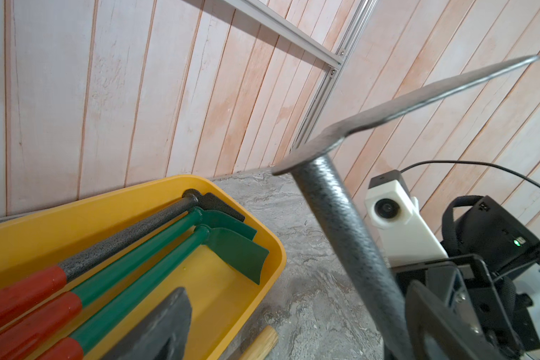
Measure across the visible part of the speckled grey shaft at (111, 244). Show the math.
Actual size ≈ 20.7 cm
Edge pixels: (64, 272), (196, 197)
Size in pixels = √((196 - 64)² + (272 - 197)²) = 152 px
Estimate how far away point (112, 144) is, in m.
0.398
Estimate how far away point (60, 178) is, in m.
0.363
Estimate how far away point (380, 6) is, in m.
0.715
